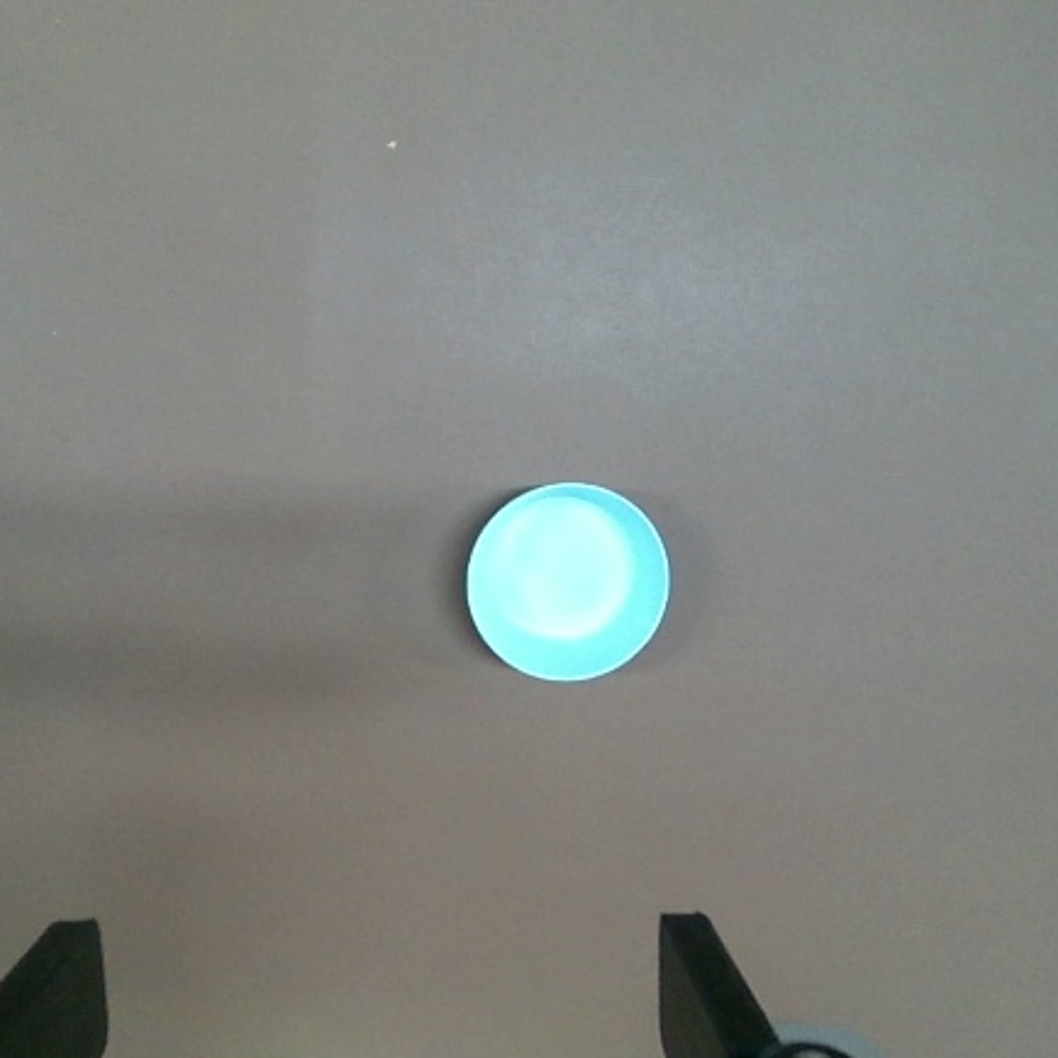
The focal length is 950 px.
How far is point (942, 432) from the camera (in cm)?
57.1
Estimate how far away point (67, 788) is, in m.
0.63
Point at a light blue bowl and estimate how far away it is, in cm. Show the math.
Pixel: (566, 574)
Edge pixels: (469, 582), (669, 582)
Size in pixels = 669 - 469 = 200 px
Actual size ≈ 12.0 cm
Distance from the camera = focal length · actual size / size in pixels = 950 · 12.0 / 200 = 57.0 cm
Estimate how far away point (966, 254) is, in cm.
54.9
